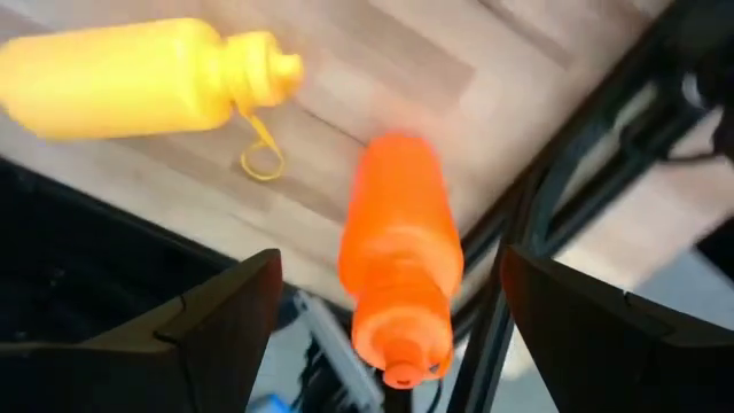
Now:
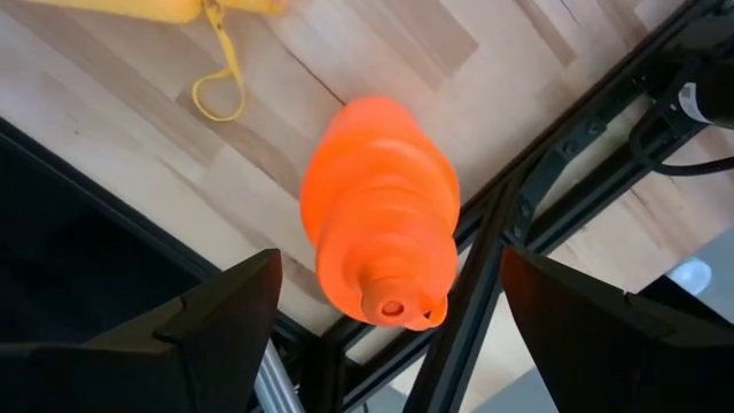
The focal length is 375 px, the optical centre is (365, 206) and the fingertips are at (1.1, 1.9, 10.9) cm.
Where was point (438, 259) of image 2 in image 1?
[438, 334]
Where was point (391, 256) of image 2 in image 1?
[404, 341]
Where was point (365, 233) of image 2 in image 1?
[384, 326]
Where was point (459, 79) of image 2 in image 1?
[464, 104]
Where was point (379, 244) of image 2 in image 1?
[396, 333]
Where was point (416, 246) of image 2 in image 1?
[422, 332]
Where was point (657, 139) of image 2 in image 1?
[665, 128]
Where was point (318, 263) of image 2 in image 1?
[354, 337]
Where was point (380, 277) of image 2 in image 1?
[396, 359]
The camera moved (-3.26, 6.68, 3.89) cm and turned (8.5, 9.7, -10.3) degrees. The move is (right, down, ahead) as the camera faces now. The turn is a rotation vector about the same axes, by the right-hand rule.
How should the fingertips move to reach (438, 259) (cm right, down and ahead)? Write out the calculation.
Match in image 1: (438, 334)
Lens distortion: small
Corrected for the turn = (438, 334) rotated by (-8.5, -9.7, 10.3) degrees = (346, 404)
Shift in y = 404 - 259 = 145 px
Pixels from centre = 404 - 206 = 198 px
Depth = (focal length * move down - pixels from centre * move ahead) / shift = (375 * 6.68 - 198 * 3.89) / 145 = (2505 - 770.22) / 145 = 1734.78 / 145 = 12.0 cm
Right of the camera = (x - centre x) * depth / focal length = (438 - 365) * 12.0 / 375 = 2.3 cm
Down from the camera = (y - centre y) * depth / focal length = (259 - 206) * 12.0 / 375 = 1.7 cm
Offset = (right, down, depth) - fingertips = (2.3, 1.7, 12.0) - (1.1, 1.9, 10.9) = (1.2, -0.2, 1.1) cm
Would closing now pinch that exact spot? maybe
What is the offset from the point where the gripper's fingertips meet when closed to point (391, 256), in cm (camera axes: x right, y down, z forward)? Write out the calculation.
Match in image 1: (404, 341)
Lens distortion: small
Corrected for the turn = (404, 341) rotated by (-8.5, -9.7, 10.3) degrees = (309, 408)
Shift in y = 408 - 256 = 152 px
Pixels from centre = 408 - 206 = 202 px
Depth = (focal length * move down - pixels from centre * move ahead) / shift = (375 * 6.68 - 202 * 3.89) / 152 = (2505 - 785.78) / 152 = 1719.22 / 152 = 11.3 cm
Right of the camera = (x - centre x) * depth / focal length = (391 - 365) * 11.3 / 375 = 0.8 cm
Down from the camera = (y - centre y) * depth / focal length = (256 - 206) * 11.3 / 375 = 1.5 cm
Offset = (right, down, depth) - fingertips = (0.8, 1.5, 11.3) - (1.1, 1.9, 10.9) = (-0.3, -0.4, 0.4) cm
Would closing now pinch that exact spot? yes
